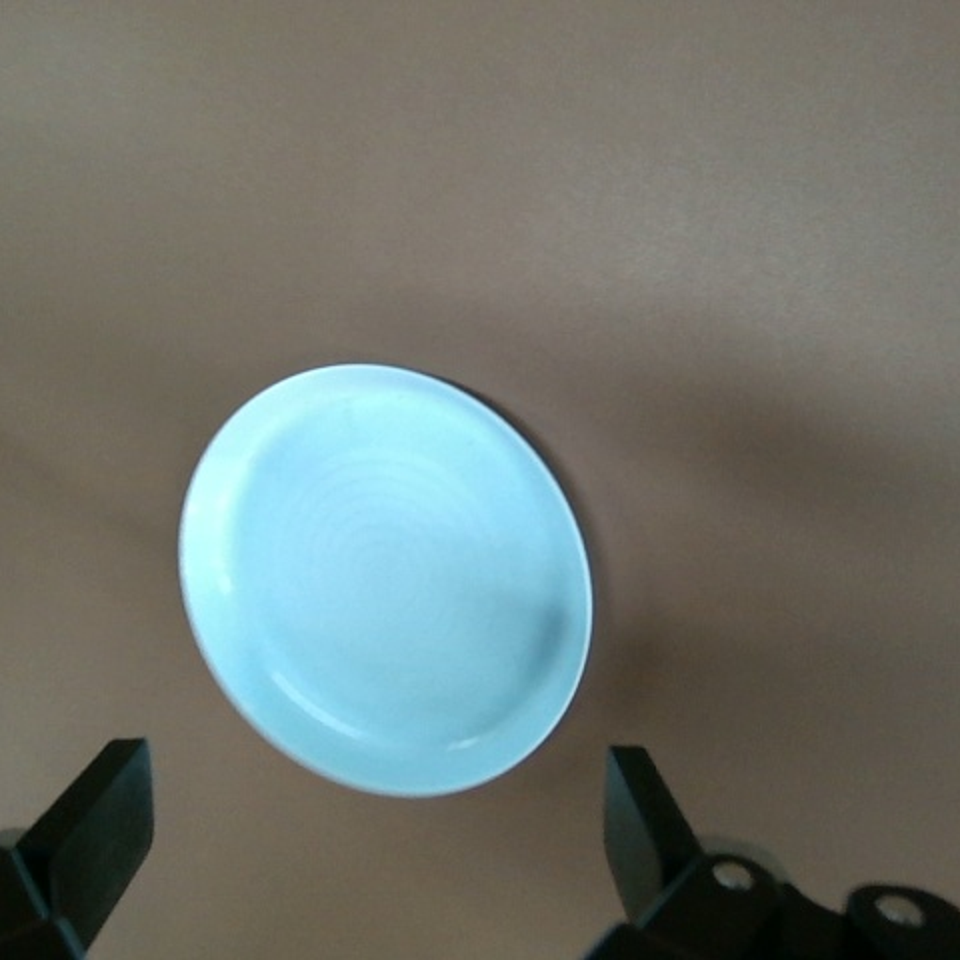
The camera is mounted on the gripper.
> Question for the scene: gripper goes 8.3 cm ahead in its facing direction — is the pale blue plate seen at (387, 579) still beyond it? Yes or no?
Yes.
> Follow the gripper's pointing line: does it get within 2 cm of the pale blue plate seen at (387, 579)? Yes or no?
Yes.
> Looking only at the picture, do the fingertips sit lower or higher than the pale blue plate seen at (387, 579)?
Lower.
